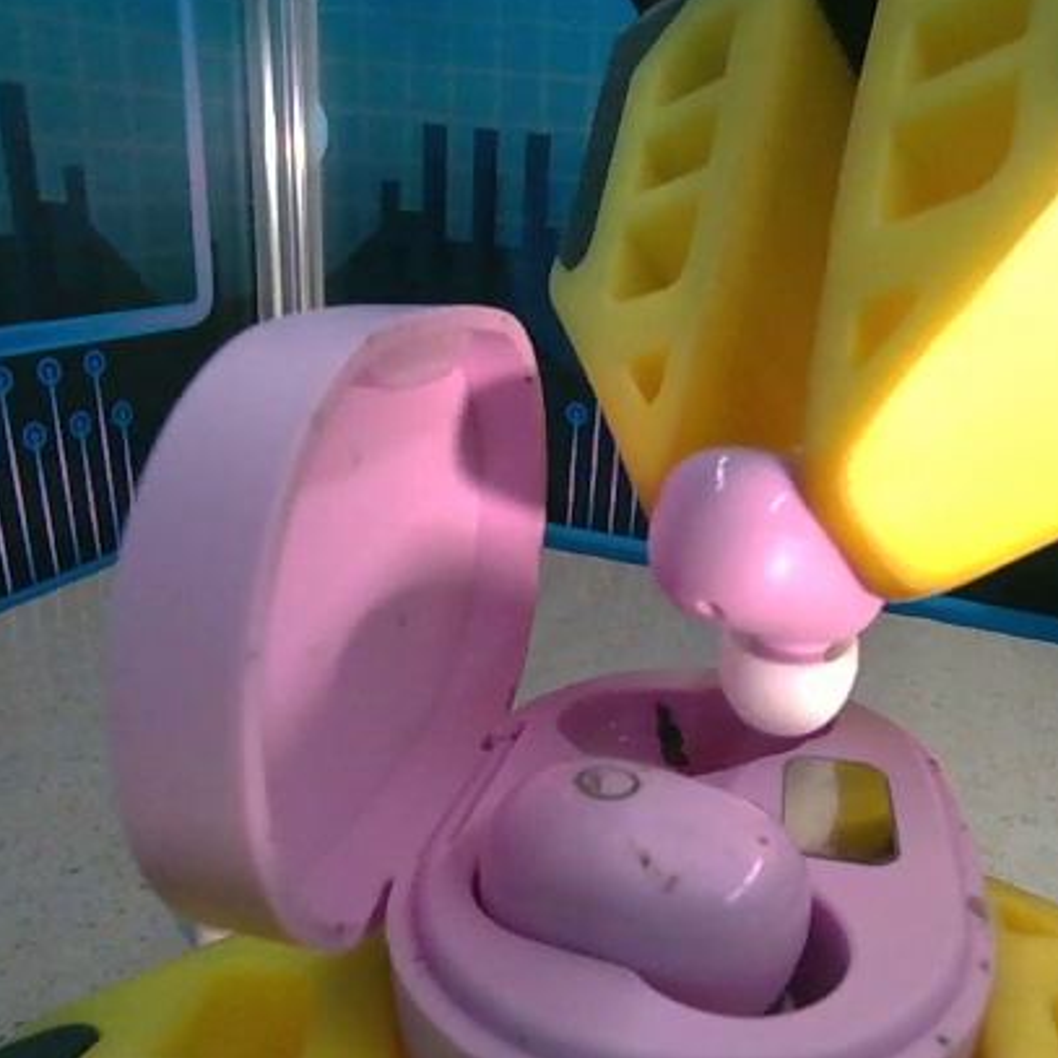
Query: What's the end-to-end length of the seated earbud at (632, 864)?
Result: 0.8 inches.
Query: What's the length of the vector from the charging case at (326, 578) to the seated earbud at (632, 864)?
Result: 1.1 inches.
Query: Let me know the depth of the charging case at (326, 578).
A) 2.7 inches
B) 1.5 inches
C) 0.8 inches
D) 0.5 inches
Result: A
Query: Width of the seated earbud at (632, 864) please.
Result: 0.5 inches.
